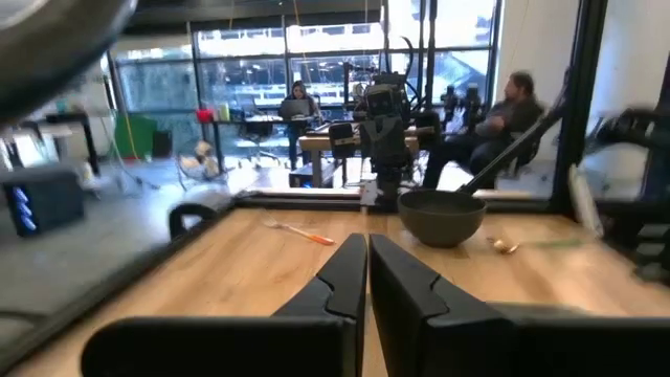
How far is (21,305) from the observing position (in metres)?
2.029

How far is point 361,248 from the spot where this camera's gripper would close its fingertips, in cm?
1.8

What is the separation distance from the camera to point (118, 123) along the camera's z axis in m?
4.737

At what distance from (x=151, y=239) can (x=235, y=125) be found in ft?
6.698

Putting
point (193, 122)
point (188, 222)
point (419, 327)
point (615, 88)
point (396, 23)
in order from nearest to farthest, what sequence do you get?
point (419, 327) → point (188, 222) → point (615, 88) → point (396, 23) → point (193, 122)

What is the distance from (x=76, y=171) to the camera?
10.856 ft

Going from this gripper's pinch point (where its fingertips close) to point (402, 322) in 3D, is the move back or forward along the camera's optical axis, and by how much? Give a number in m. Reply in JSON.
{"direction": "back", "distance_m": 0.039}

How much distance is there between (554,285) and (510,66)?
382.0 centimetres

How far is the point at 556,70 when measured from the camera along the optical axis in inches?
138.01

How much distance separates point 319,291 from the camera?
2.64 inches

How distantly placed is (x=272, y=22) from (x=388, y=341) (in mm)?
4856

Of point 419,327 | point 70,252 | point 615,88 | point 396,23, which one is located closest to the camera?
point 419,327

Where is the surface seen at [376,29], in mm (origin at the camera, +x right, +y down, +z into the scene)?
(474, -1991, 4127)

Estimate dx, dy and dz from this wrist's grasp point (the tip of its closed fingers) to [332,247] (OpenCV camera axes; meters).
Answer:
(-0.019, 0.080, 0.502)

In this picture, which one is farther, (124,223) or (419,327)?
(124,223)

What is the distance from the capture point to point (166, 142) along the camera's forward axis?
4.756 metres

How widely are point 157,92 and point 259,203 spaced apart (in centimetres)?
469.9

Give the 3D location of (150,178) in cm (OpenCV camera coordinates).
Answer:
(-250.4, -19.1, 451.1)

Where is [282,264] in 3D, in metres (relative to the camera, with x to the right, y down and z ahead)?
(-0.091, 0.117, 0.555)

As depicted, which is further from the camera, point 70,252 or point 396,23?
point 396,23

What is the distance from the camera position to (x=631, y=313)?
15.83 inches

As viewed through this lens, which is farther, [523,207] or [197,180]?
[197,180]

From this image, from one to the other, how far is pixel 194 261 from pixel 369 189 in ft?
1.325

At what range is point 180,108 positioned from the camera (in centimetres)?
467.8

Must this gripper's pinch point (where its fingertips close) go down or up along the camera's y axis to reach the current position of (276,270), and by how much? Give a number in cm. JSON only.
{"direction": "down", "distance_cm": 10.4}

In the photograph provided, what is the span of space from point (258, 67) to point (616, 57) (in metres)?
3.883

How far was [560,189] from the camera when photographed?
711mm
